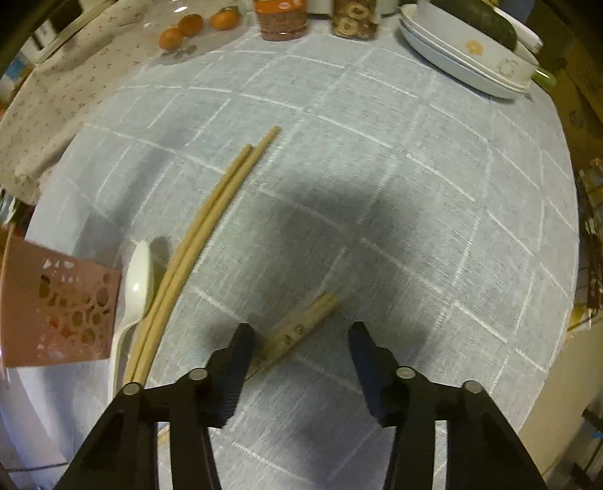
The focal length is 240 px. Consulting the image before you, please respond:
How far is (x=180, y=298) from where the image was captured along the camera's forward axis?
12.8 centimetres

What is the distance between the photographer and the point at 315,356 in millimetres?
116

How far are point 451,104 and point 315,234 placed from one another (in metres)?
0.18

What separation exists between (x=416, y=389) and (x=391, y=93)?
205 mm

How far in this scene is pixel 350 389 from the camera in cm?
10.9

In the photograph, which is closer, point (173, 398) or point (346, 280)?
point (173, 398)

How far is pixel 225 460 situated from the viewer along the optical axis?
0.324 ft

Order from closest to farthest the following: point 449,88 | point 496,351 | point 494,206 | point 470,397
point 470,397
point 496,351
point 494,206
point 449,88

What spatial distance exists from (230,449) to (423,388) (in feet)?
0.40

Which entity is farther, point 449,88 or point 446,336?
point 449,88

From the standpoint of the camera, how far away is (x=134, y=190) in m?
0.15

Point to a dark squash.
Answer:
[480,17]

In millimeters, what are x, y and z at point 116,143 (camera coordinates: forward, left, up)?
(174, 188, 111)

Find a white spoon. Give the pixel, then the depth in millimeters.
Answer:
[136,281], 122 millimeters

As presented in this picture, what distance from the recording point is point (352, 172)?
14.2 cm

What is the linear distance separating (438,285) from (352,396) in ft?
0.26

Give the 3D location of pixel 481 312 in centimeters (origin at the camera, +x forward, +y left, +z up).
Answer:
(11.4, -11.3, -3.9)

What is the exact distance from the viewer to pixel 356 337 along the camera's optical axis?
98mm

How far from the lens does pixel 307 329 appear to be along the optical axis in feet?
0.39
